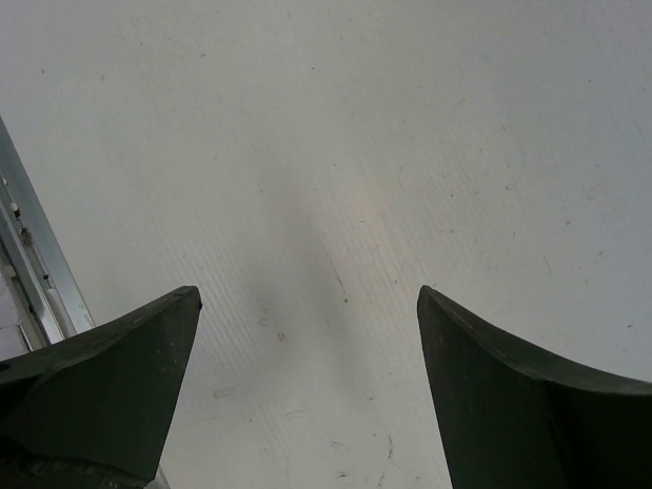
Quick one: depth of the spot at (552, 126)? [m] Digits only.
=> 0.277
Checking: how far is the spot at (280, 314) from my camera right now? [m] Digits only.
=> 0.267
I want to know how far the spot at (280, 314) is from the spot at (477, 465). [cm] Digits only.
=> 18.5
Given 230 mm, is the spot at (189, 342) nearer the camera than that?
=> Yes.
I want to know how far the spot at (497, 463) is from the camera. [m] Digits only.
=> 0.083
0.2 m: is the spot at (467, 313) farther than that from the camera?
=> No.
